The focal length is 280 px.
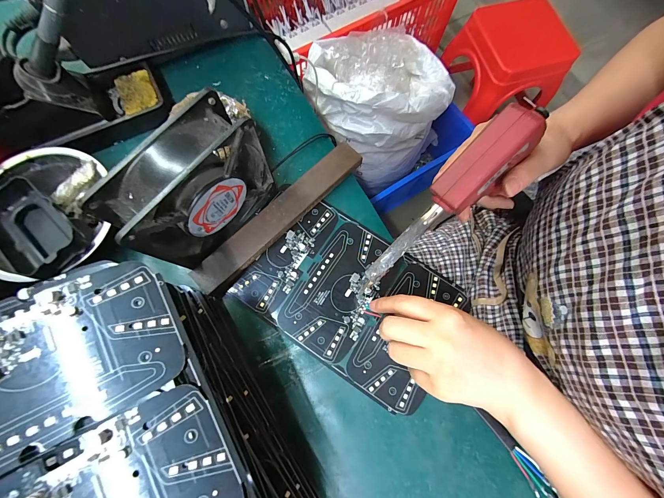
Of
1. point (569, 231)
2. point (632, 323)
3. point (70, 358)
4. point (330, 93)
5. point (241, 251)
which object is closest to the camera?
point (70, 358)

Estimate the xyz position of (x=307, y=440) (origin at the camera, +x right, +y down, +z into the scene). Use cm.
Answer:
(-2.2, 17.1, 25.3)

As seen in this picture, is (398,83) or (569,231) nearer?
(569,231)

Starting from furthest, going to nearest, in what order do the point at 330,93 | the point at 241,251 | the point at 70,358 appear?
the point at 330,93 > the point at 241,251 > the point at 70,358

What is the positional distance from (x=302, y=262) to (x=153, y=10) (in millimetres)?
298

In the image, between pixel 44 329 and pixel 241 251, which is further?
pixel 241 251

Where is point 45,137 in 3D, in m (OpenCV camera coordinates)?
(-0.285, -0.111, 0.282)

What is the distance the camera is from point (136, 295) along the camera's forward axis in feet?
0.551

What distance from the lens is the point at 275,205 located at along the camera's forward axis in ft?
0.942

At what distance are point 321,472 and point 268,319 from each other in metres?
0.140

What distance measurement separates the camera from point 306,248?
29.4 cm

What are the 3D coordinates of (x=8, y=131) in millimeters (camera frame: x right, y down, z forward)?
(-303, -110, 265)

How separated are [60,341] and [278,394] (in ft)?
0.545

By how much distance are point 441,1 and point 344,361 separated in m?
1.149

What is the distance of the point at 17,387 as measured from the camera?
0.143m

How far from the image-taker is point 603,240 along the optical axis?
0.193 metres

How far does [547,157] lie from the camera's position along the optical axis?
0.228 meters

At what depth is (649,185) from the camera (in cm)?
17.5

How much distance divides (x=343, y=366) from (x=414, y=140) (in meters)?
0.707

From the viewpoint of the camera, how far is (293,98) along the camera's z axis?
1.105 feet

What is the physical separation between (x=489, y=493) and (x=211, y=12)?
0.546 m

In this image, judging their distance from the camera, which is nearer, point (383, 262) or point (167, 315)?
point (167, 315)

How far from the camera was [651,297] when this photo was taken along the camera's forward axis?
0.560 ft
